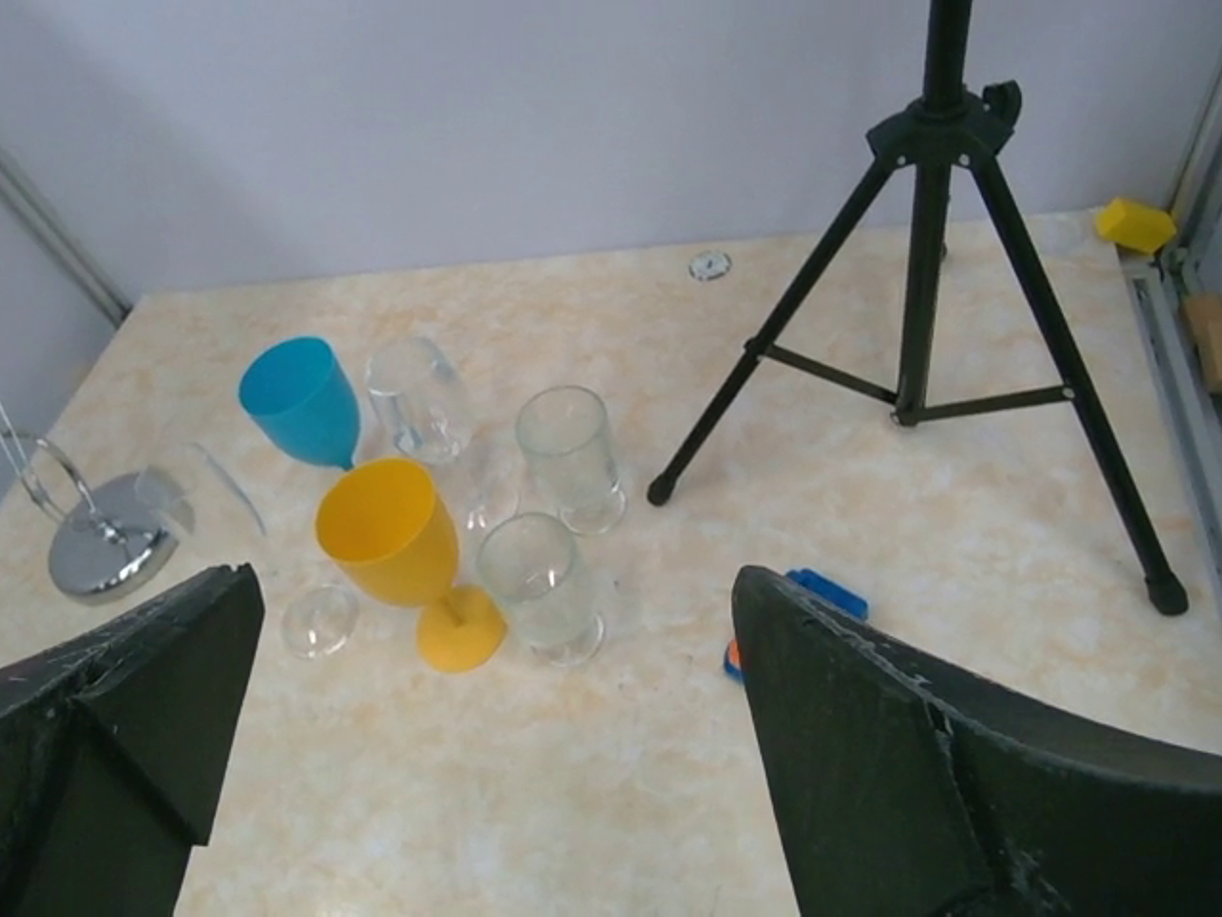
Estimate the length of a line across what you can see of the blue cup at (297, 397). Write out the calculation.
Physical size ≈ 10.6 cm
Opposite edges: (272, 348), (331, 464)
Size in pixels = √((331 − 272)² + (464 − 348)²) = 130 px
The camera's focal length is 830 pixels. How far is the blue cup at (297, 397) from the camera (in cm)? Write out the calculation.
Depth = focal length × physical size ÷ size in pixels = 830 × 10.6 ÷ 130 = 67.7 cm
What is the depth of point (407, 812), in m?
0.573
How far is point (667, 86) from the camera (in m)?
0.731
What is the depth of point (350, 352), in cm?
90.9
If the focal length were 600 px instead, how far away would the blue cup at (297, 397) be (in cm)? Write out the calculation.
Depth = focal length × physical size ÷ size in pixels = 600 × 10.6 ÷ 130 = 48.9 cm
